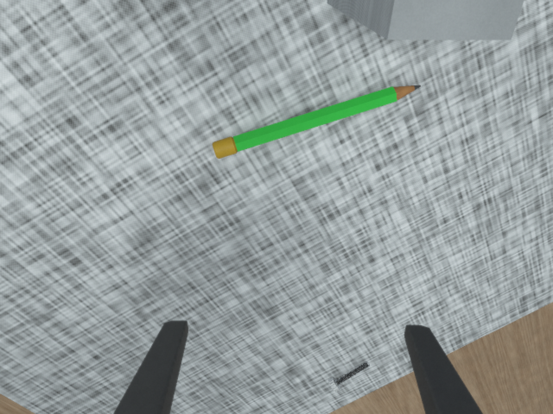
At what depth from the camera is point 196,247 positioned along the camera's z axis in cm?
29.9

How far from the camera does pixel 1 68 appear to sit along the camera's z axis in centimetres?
21.6

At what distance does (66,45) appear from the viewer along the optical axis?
0.712 feet

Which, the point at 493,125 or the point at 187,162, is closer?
the point at 187,162

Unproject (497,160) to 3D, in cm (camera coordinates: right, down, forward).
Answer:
(15.1, -3.2, 31.4)

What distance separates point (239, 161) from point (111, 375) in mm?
201

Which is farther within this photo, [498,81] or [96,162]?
[498,81]

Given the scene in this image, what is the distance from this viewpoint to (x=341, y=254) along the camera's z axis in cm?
33.0

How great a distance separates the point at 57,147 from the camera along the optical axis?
243 mm

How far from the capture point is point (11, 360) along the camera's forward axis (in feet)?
1.043

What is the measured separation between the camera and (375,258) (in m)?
0.340

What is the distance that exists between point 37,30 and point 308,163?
157 mm

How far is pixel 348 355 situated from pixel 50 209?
26.9 cm

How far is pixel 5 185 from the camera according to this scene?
24.8cm

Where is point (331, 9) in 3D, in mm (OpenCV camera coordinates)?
(28, -101, 234)

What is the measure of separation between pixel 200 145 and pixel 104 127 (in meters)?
0.051
